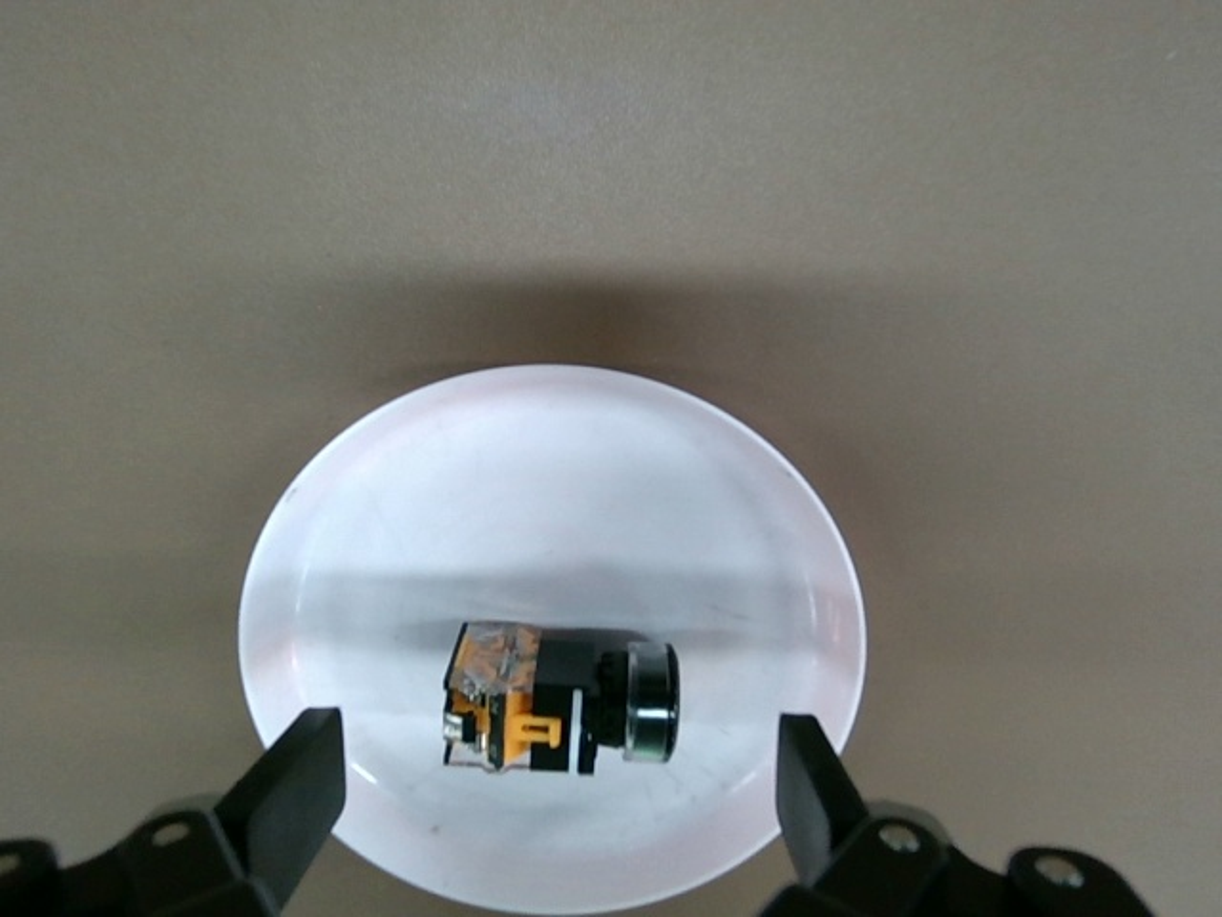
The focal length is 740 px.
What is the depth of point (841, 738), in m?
0.225
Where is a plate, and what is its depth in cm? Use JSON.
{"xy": [537, 495], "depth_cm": 22.0}
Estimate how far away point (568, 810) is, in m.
0.252
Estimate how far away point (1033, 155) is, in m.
0.200
